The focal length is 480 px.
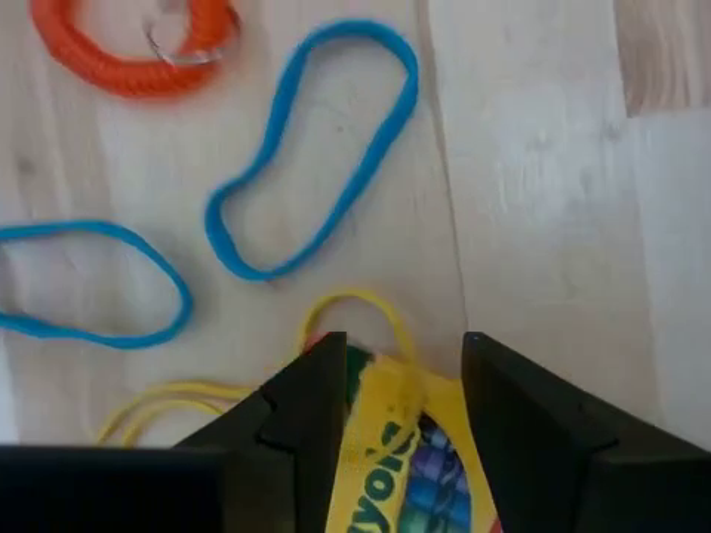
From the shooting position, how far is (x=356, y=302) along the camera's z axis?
0.416ft

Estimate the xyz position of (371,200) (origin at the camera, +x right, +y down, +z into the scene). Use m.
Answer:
(0.004, -0.017, 0.125)

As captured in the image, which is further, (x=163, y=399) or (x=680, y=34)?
(x=163, y=399)

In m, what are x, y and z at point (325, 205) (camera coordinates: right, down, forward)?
(-0.008, -0.016, 0.127)

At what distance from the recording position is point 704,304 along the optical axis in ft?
0.375

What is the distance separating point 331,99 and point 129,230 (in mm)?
66

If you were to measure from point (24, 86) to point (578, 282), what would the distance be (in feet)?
0.534

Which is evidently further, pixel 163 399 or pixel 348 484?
pixel 163 399

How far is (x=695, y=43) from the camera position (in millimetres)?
113

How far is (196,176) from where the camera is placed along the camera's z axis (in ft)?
0.434

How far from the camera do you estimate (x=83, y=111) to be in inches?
5.39

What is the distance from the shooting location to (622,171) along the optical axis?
0.116 metres

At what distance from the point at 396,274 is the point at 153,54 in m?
0.090

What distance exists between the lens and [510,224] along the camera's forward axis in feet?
0.395

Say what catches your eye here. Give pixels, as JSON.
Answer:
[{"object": "ribbed orange coil ring", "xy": [129, 46]}, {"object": "yellow band", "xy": [168, 403]}]

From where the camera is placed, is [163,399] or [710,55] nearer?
[710,55]

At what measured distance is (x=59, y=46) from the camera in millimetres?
132
